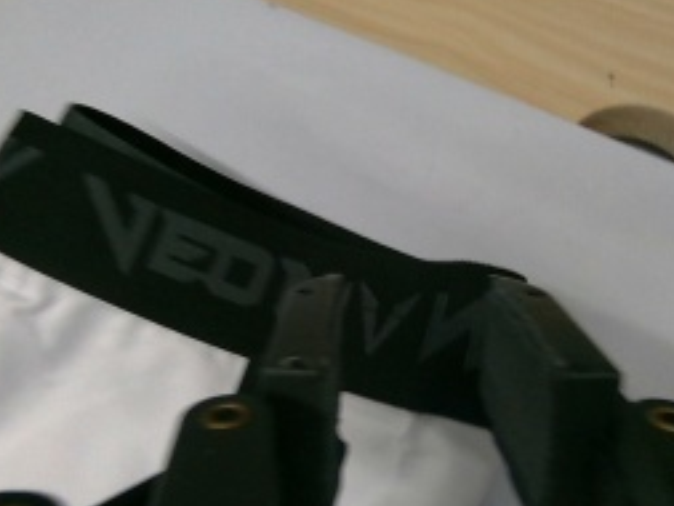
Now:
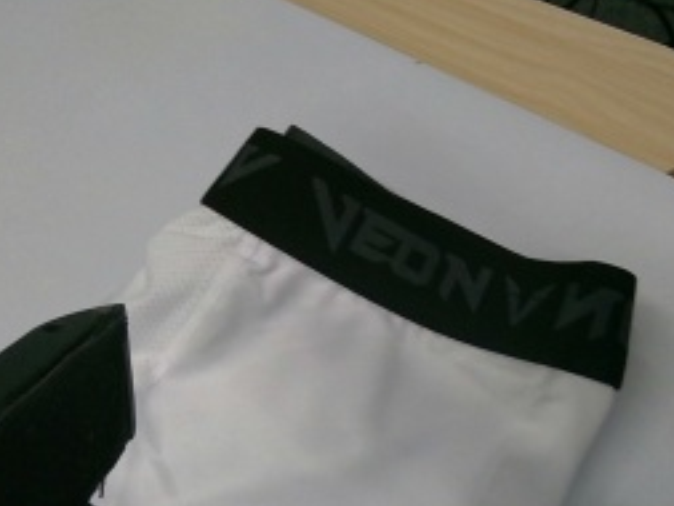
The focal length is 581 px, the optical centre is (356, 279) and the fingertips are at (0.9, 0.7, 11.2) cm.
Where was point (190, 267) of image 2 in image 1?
out of view
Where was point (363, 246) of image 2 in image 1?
[166, 261]
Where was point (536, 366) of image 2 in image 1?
[398, 410]
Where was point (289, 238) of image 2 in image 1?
[61, 261]
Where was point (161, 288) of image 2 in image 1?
out of view
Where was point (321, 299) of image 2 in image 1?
[119, 336]
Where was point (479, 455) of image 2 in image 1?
out of view
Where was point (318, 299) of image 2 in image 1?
[115, 337]
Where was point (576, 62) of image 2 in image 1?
out of view
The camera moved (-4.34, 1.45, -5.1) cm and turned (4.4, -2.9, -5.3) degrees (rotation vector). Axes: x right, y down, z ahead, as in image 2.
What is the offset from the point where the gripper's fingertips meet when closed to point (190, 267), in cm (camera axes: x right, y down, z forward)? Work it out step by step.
Match in image 1: out of view, so can't triangulate
Depth by eye ≈ 20.6 cm
Right of the camera = (x - centre x) * depth / focal length = (190 - 356) * 20.6 / 581 = -5.9 cm
Down from the camera = (y - centre y) * depth / focal length = (267 - 279) * 20.6 / 581 = -0.4 cm
From the fingertips = (right, down, depth) - fingertips = (-5.9, -0.4, 20.6) - (0.9, 0.7, 11.2) = (-6.8, -1.1, 9.4) cm
Between the fingers? no
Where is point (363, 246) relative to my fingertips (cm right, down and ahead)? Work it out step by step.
Match in image 1: (166, 261)
Lens distortion: small
Corrected for the turn = (166, 261) rotated by (-4.4, 2.9, 5.3) degrees = (198, 290)
Parallax in x = 198 - 363 = -165 px
Pixels from centre = 198 - 356 = -158 px
Depth = (focal length * move right - pixels from centre * move ahead) / parallax = (581 * (-4.34) - (-158) * (-5.1)) / (-165) = (-2521.54 - 805.8) / (-165) = -3327.34 / (-165) = 20.2 cm
Right of the camera = (x - centre x) * depth / focal length = (363 - 356) * 20.2 / 581 = 0.2 cm
Down from the camera = (y - centre y) * depth / focal length = (246 - 279) * 20.2 / 581 = -1.1 cm
From the fingertips = (right, down, depth) - fingertips = (0.2, -1.1, 20.2) - (0.9, 0.7, 11.2) = (-0.7, -1.8, 9.0) cm
Between the fingers? no
